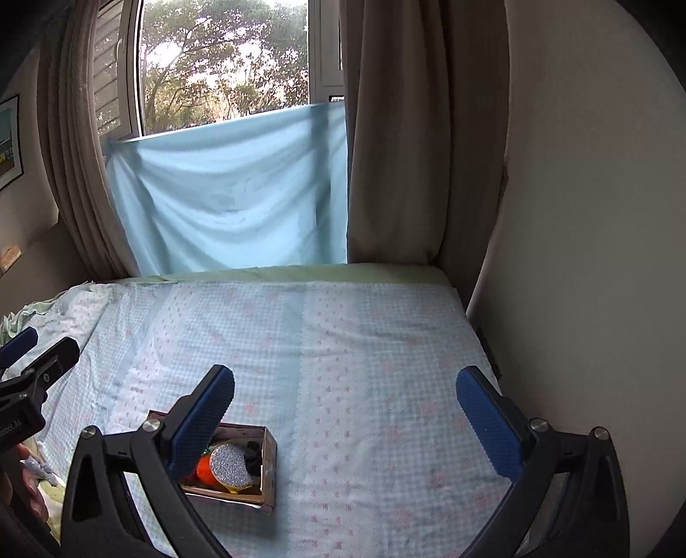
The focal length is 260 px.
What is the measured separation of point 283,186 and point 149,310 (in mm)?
734

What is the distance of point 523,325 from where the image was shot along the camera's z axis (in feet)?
2.224

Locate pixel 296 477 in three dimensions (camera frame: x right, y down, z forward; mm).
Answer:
(-99, 383, 450)

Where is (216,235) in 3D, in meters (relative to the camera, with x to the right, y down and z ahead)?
(-0.589, -0.268, 1.106)

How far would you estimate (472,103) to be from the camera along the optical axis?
590 millimetres

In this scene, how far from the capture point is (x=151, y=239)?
110.1 centimetres

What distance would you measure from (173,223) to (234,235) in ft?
1.094

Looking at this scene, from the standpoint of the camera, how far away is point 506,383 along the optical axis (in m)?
0.747

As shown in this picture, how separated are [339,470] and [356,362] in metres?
0.285

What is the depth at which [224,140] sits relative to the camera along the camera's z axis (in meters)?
0.849

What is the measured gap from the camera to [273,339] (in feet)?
2.405

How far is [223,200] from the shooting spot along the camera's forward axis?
3.305ft

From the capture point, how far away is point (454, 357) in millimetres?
661

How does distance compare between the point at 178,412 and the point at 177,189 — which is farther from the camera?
the point at 177,189

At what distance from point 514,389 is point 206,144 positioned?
1.456 metres

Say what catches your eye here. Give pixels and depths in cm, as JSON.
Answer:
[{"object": "box", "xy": [268, 463], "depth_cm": 41.6}]

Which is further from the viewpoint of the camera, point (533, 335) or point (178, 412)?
point (533, 335)

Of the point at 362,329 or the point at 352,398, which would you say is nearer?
the point at 352,398
